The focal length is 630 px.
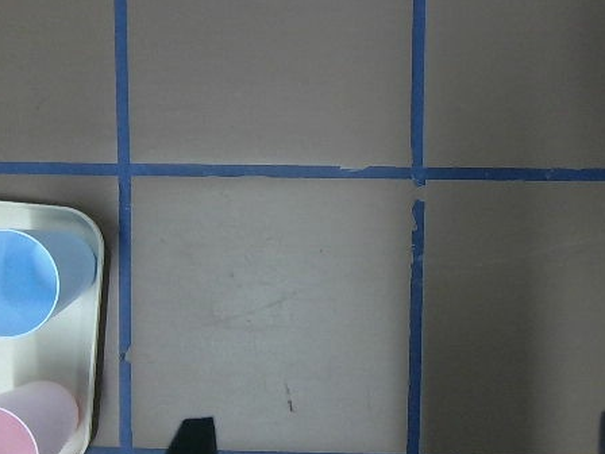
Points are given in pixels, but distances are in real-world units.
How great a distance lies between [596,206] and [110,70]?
1.339ft

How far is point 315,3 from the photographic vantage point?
495 mm

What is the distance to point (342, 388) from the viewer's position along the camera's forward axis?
1.724ft

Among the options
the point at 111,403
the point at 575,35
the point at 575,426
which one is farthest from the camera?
the point at 111,403

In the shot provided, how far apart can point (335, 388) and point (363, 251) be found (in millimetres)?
117

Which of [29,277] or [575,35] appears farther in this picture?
[29,277]

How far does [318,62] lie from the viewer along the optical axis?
500 millimetres

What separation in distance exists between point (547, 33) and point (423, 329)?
0.258 metres

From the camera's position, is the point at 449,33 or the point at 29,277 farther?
the point at 29,277

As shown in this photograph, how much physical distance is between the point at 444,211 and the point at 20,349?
1.214 feet

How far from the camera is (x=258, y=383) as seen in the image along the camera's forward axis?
1.748 ft

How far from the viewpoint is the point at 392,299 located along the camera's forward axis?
0.513m

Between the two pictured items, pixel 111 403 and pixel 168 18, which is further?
pixel 111 403

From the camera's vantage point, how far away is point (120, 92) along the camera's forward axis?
1.705 feet

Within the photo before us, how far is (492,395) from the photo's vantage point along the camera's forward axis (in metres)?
0.512

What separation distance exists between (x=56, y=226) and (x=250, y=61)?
0.208 meters

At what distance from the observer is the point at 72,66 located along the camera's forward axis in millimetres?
522

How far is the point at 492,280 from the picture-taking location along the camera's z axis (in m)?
0.502

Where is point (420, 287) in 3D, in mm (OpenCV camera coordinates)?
(97, 49, 509)

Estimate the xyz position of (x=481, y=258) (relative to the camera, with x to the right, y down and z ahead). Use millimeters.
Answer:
(146, 26, 502)

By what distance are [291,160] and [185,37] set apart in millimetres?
130

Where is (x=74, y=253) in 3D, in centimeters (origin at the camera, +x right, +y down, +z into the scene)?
(-17.1, 2.0, 49.0)

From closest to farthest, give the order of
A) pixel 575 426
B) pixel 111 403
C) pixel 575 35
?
pixel 575 35
pixel 575 426
pixel 111 403
